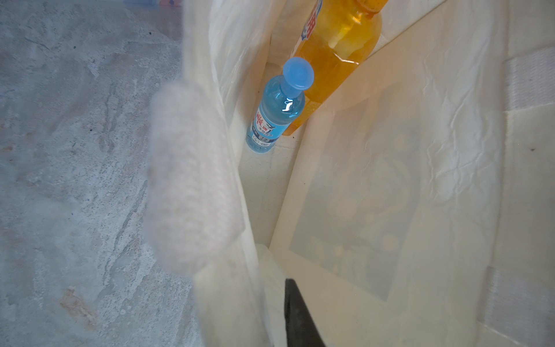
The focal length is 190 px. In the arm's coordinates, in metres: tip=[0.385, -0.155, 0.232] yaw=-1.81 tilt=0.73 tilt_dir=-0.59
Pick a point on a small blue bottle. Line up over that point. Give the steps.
Small blue bottle: at (282, 103)
Going straight down, the gripper lands at: (233, 242)
Error right in the picture ~ 0.035 m
Error up in the picture ~ 0.144 m
Picture right, in the arm's axes = (cos(yaw), sin(yaw)) = (cos(-1.81), sin(-1.81)) = (-0.237, -0.972)
Picture up, in the arm's axes = (-sin(yaw), cos(yaw)) = (0.972, -0.237)
Move = error right * picture right + error up * picture up = 0.035 * (-0.237, -0.972) + 0.144 * (0.972, -0.237) = (0.132, -0.068) m
Goal = tip + move = (0.385, -0.155) + (0.132, -0.068) = (0.517, -0.223) m
Distance to move = sqrt(0.132**2 + (-0.068)**2) = 0.148 m
Already lined up (within 0.02 m)? 0.148 >= 0.02, so no
